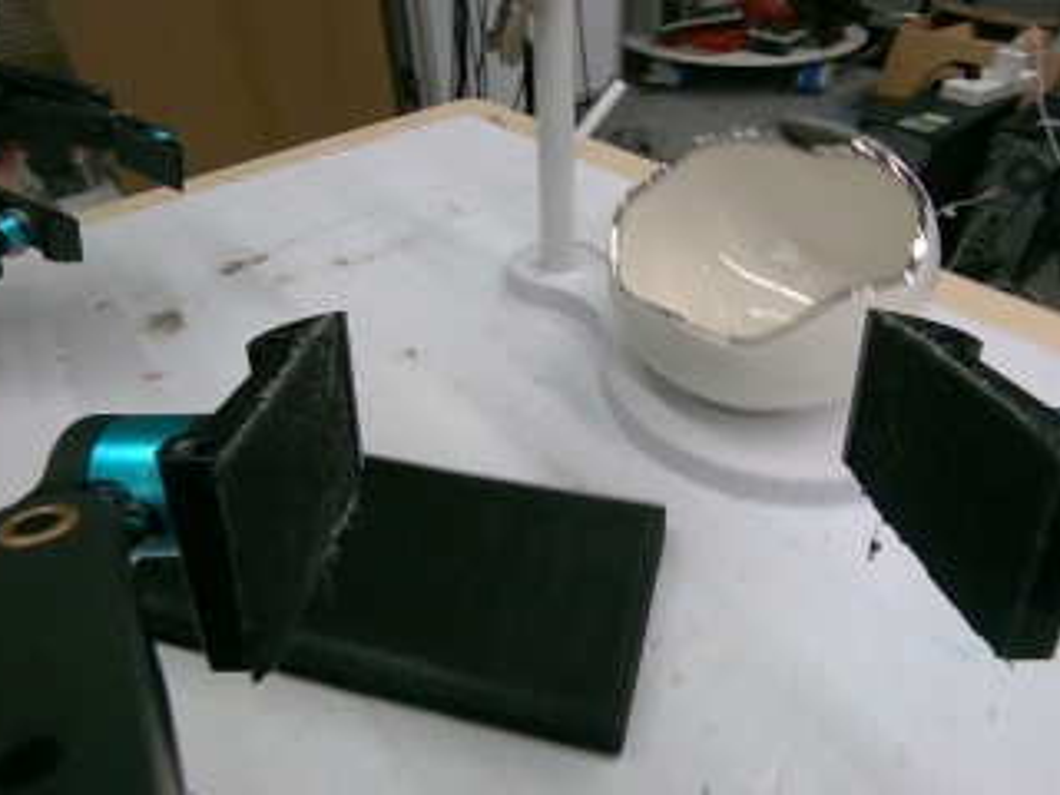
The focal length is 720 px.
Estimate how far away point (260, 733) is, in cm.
23.2
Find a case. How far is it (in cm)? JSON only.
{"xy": [491, 597], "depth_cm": 24.6}
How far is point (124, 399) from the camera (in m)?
0.368
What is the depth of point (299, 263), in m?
0.471
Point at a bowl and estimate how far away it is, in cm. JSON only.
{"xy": [770, 276], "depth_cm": 34.9}
